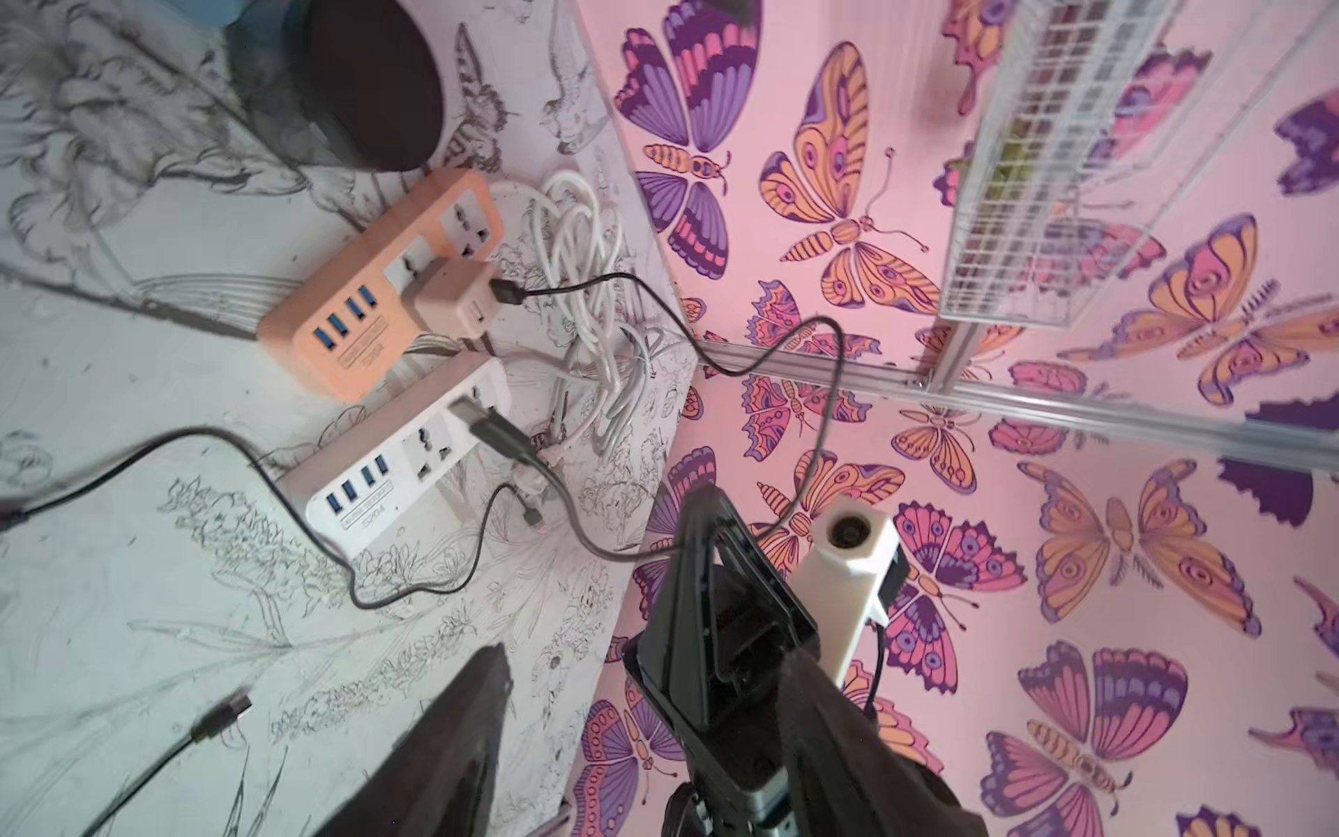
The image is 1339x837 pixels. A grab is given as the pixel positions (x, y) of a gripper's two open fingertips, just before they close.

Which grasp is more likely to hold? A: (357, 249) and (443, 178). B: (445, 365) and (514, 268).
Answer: B

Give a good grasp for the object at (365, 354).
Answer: [[429, 343], [515, 267]]

